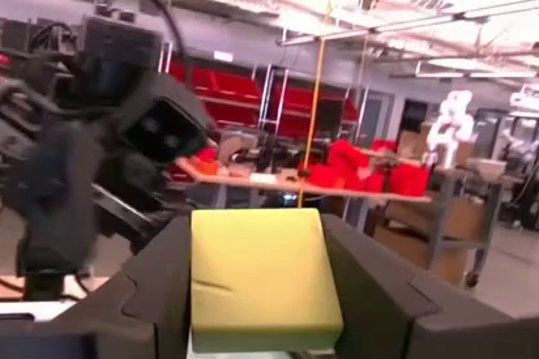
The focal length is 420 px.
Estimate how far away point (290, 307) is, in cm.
8.6
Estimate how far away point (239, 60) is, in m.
4.810
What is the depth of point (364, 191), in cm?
275.7
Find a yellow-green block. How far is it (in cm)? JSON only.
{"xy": [265, 304], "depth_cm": 8.6}
